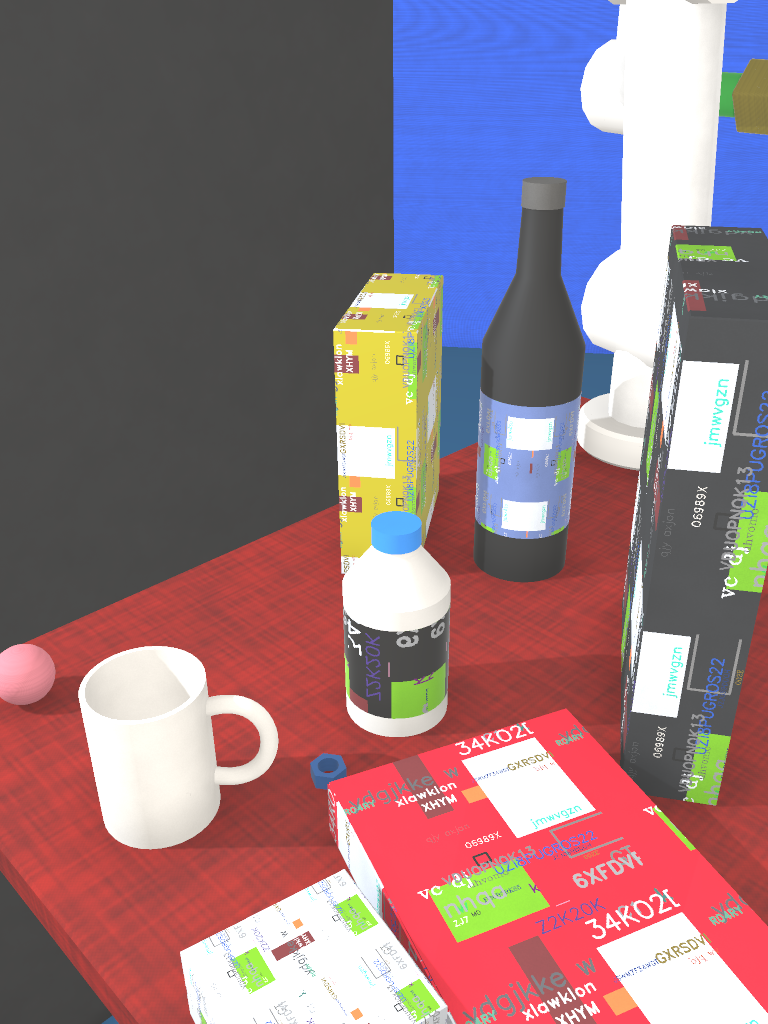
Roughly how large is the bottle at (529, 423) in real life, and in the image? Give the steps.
Physical size: about 30.4 cm
Edge pixels: (522, 581), (541, 177)
Size in pixels = sqrt((541 - 522)^2 + (581 - 177)^2) = 404 px
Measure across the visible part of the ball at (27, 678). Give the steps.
Physical size: about 3.8 cm
Edge pixels: (27, 644), (27, 703)
Size in pixels = 703 - 644 = 59 px
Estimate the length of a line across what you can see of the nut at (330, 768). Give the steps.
Physical size: about 2.1 cm
Edge pixels: (311, 776), (344, 764)
Size in pixels = sqrt((344 - 311)^2 + (776 - 764)^2) = 35 px
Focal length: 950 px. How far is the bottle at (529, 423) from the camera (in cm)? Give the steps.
Distance from the camera = focal length * physical size / size in pixels = 950 * 30.4 / 404 = 71.5 cm
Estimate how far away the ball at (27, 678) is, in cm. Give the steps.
Distance from the camera = focal length * physical size / size in pixels = 950 * 3.8 / 59 = 61.2 cm
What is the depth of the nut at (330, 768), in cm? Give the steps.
Distance from the camera = focal length * physical size / size in pixels = 950 * 2.1 / 35 = 57.0 cm
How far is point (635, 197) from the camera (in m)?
0.846
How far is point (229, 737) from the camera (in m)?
0.599
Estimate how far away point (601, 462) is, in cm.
95.3
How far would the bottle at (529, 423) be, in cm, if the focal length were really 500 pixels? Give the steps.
Distance from the camera = focal length * physical size / size in pixels = 500 * 30.4 / 404 = 37.6 cm
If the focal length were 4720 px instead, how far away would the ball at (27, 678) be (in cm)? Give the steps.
Distance from the camera = focal length * physical size / size in pixels = 4720 * 3.8 / 59 = 304.0 cm
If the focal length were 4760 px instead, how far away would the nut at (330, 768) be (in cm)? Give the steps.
Distance from the camera = focal length * physical size / size in pixels = 4760 * 2.1 / 35 = 285.6 cm
